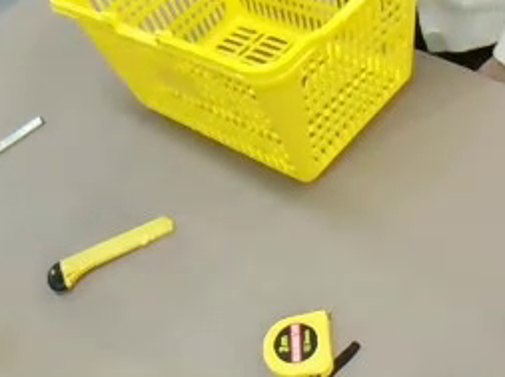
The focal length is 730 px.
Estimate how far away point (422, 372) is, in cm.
58.3
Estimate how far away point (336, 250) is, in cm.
68.0
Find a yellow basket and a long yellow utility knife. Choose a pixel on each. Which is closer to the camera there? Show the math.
Yellow basket: pixel (252, 12), depth ≈ 90.5 cm
Long yellow utility knife: pixel (66, 272), depth ≈ 74.7 cm
Comparison: 74.7 < 90.5
Closer to the camera: long yellow utility knife
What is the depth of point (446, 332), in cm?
59.6
